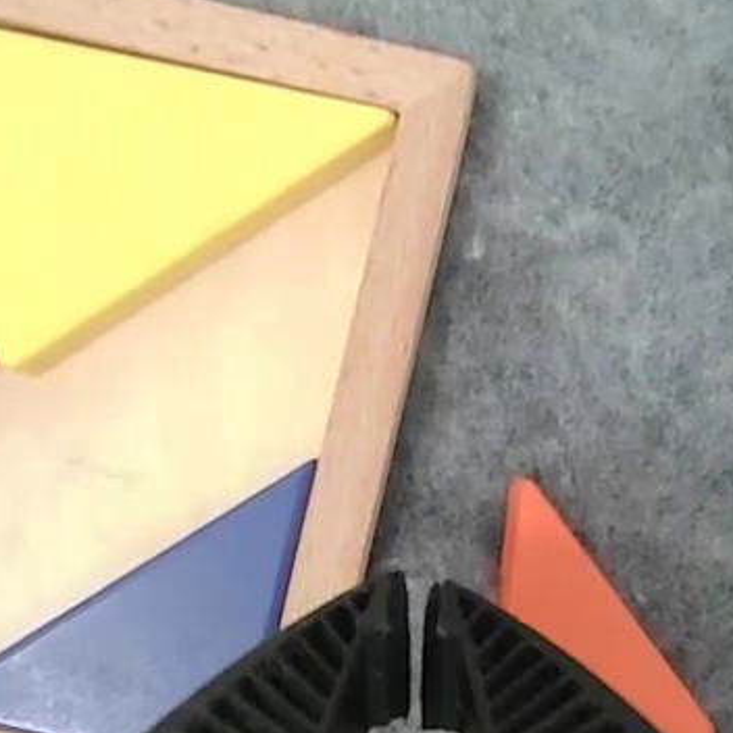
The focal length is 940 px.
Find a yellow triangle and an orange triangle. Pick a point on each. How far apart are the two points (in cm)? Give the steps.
Yellow triangle: at (65, 175), depth: about 14.2 cm
Orange triangle: at (554, 590), depth: about 14.0 cm
Gap in the image plane: about 9.6 cm
Depth gap = 14.2 - 14.0 = 0.2 cm
Distance = sqrt(gap in the image plane^2 + depth gap^2) = sqrt(9.6^2 + 0.2^2) = 9.6 cm
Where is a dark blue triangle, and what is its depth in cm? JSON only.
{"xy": [96, 675], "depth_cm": 14.0}
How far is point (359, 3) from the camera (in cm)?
15.4
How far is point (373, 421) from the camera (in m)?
0.143
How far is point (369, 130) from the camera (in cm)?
14.3
